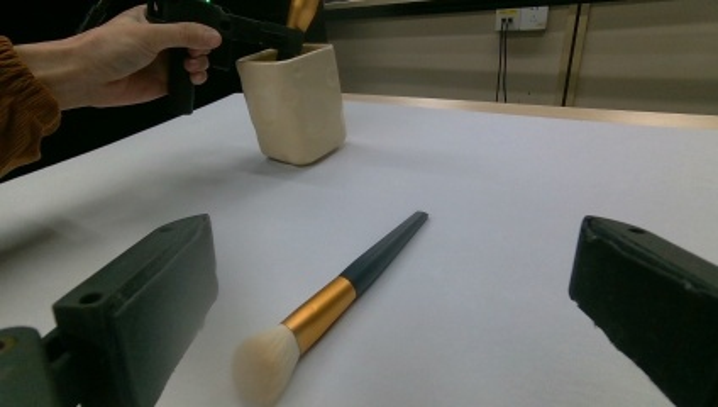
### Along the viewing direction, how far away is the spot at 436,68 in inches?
59.7 inches

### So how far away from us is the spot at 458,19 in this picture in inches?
54.4 inches

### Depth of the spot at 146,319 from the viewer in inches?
2.4 inches

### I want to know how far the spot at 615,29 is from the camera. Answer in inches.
46.3 inches

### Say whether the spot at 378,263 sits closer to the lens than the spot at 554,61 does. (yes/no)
yes

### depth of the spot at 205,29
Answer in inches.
12.4 inches

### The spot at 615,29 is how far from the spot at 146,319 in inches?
60.0 inches

